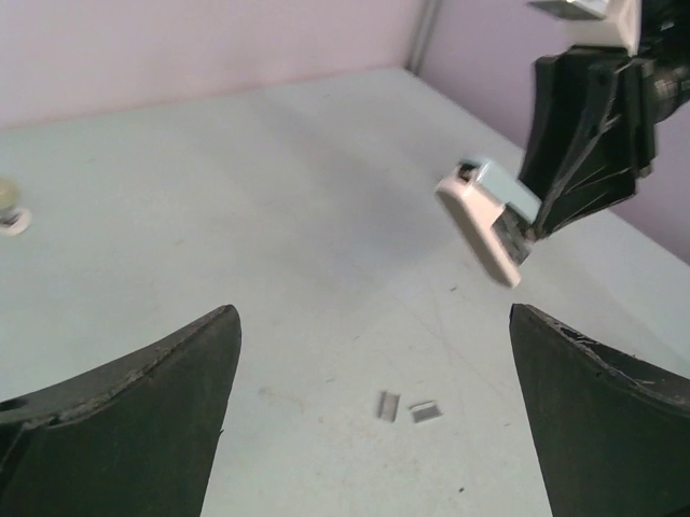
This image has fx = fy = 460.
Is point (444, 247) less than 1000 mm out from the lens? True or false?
True
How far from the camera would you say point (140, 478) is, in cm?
9.0 cm
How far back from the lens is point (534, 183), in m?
0.340 m
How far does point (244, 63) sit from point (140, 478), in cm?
69.0 cm
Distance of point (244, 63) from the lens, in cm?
68.8 cm
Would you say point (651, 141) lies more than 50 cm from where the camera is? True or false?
False
